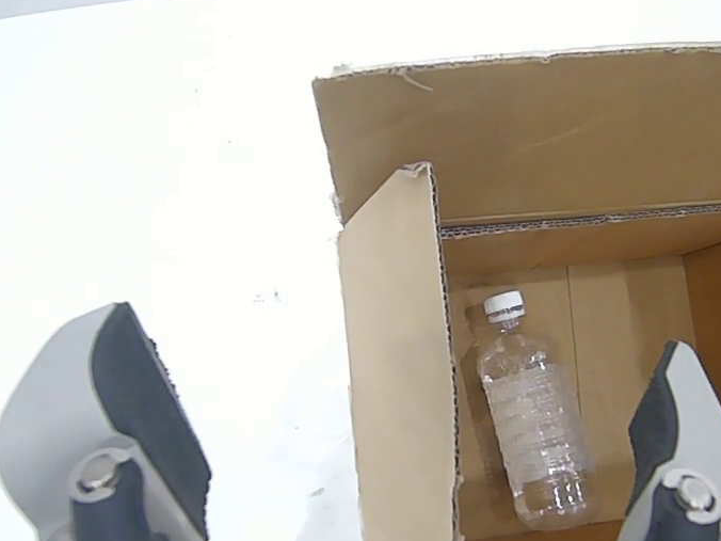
[request] Does the bottle need moving right or left to be centred horizontally in the frame?
[reply] Left
[request] Is the bottle less than 0.03 meters wide from edge to edge? Answer yes or no.
[reply] No
